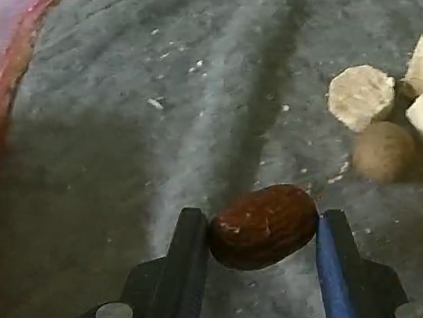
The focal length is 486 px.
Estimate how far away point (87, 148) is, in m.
0.17
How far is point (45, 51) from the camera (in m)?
0.19
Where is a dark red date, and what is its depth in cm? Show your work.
Pixel: (263, 238)
Opposite edges: (248, 192), (278, 262)
Size in pixels = √((278 − 248)² + (262 − 192)²) = 76 px
Physical size ≈ 1.9 cm
Depth = focal length × physical size ÷ size in pixels = 486 × 1.9 ÷ 76 = 12.2 cm
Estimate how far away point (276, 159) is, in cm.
17.4
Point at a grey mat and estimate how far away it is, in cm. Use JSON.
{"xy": [149, 100], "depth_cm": 18.2}
